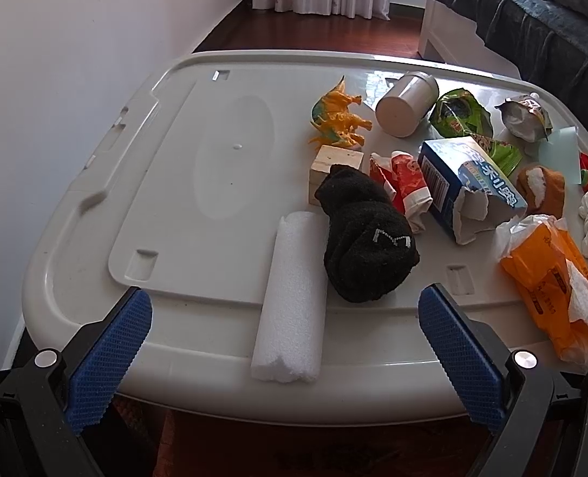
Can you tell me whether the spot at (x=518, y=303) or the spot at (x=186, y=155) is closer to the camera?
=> The spot at (x=518, y=303), it seems.
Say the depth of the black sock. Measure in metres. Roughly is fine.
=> It's roughly 0.18 m from the lens.
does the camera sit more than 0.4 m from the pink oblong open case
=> I'd need a view that shows the pink oblong open case, and this one doesn't.
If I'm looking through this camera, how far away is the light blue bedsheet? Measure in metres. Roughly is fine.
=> I don't see a light blue bedsheet.
